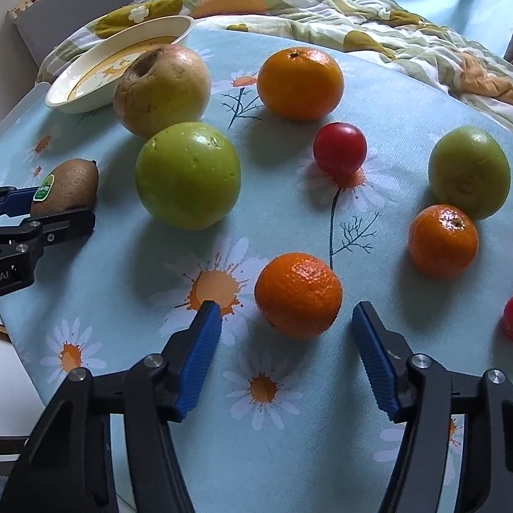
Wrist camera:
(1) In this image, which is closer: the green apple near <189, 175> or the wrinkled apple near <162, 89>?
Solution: the green apple
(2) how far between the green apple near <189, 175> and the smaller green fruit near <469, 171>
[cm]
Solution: roughly 13.3 centimeters
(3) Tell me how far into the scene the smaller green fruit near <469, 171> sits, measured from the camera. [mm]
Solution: Its depth is about 112 millimeters.
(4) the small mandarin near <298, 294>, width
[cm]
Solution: It measures about 3.3 centimeters.
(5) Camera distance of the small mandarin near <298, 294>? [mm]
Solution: I'd say 94 millimeters.
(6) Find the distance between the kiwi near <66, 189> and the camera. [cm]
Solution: About 12.6 centimeters.
